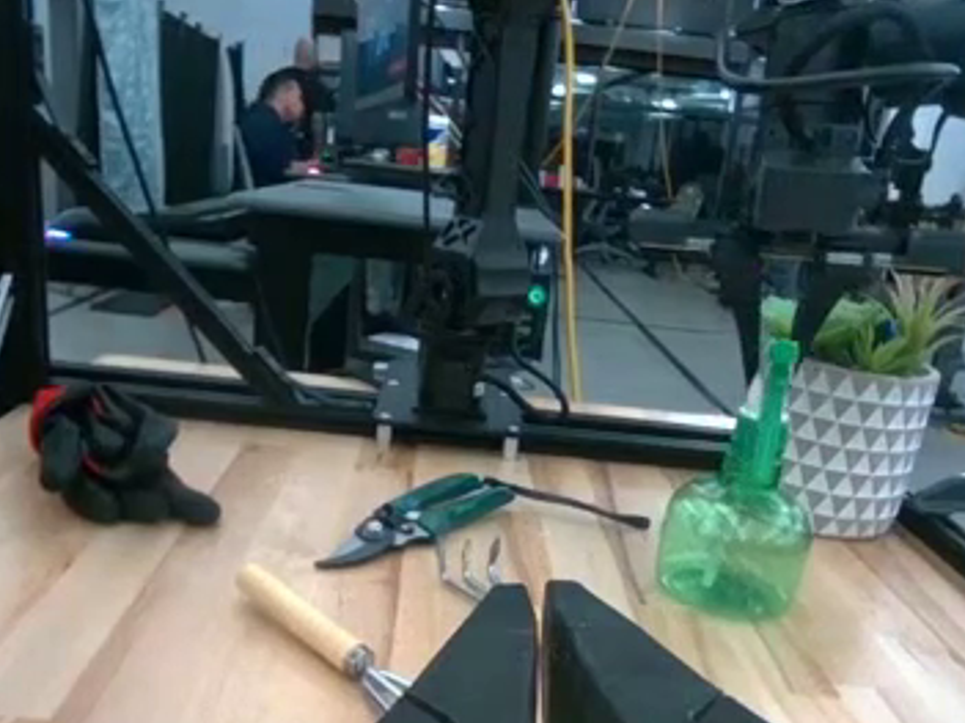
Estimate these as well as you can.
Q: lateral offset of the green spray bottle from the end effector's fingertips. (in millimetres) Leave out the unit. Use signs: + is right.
147
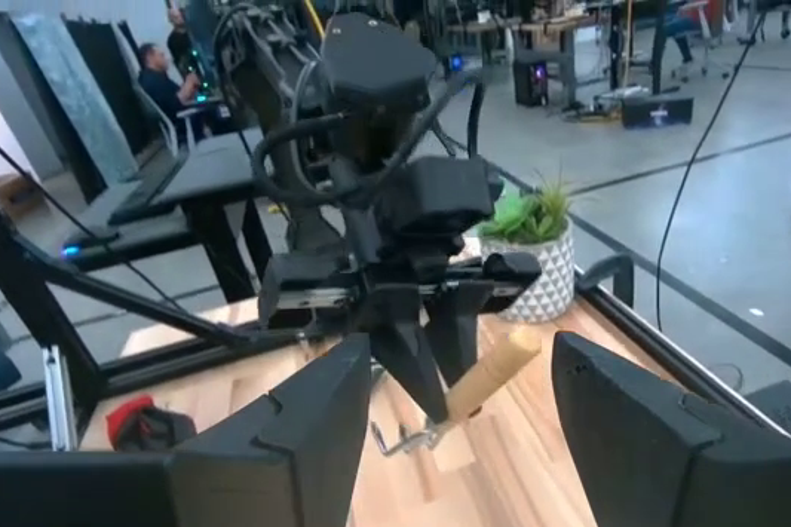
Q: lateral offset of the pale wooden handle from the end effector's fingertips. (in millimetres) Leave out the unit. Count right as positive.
26
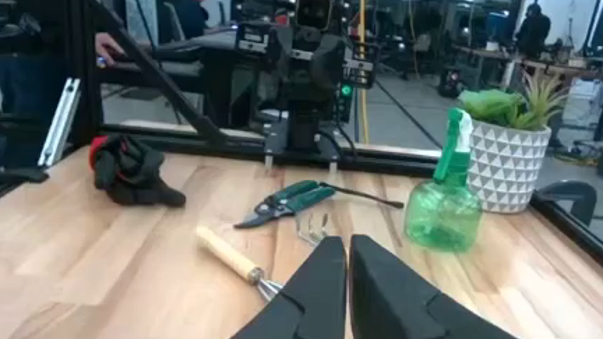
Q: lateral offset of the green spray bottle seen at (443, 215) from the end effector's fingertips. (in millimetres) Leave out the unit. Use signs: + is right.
144
